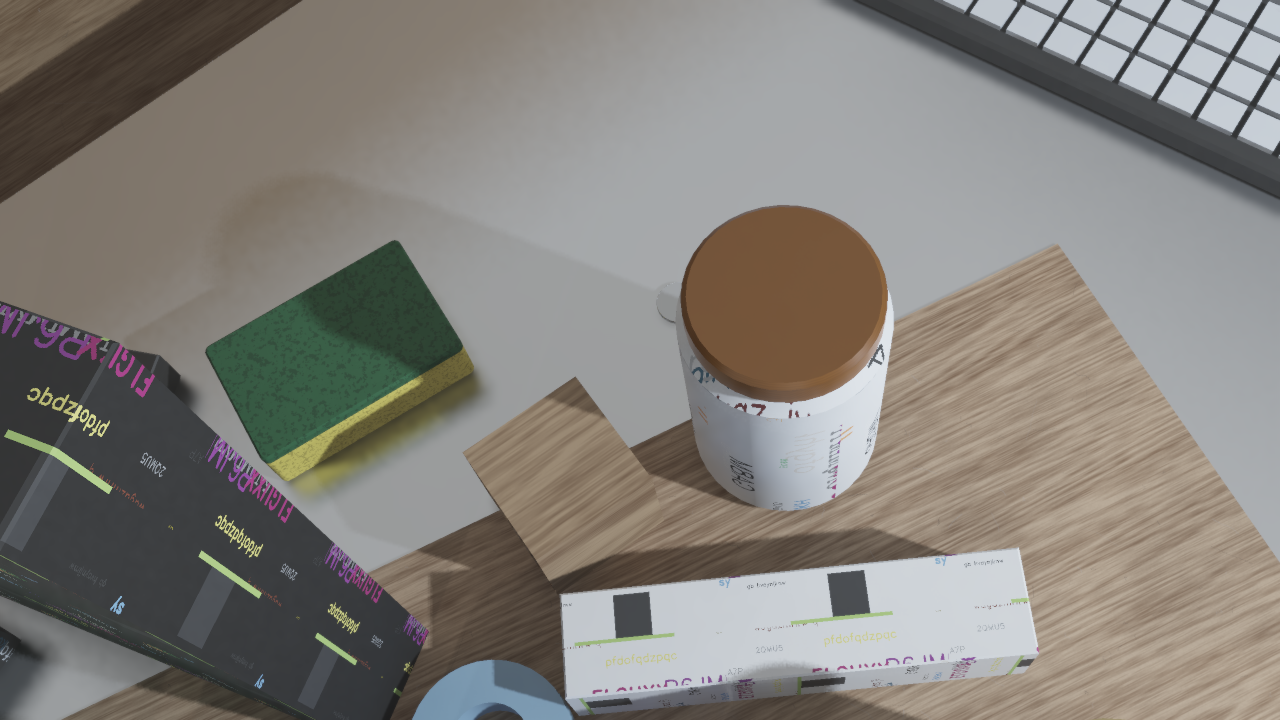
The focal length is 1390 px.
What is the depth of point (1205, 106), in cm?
62.4
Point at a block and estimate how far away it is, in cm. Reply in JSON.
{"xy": [566, 484], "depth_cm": 54.1}
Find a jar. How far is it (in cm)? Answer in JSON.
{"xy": [784, 354], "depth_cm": 46.9}
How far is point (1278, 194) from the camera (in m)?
0.618
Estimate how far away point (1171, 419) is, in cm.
58.4
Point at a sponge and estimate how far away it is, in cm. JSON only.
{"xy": [338, 361], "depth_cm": 60.1}
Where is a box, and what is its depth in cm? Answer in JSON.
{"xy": [797, 632], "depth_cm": 52.5}
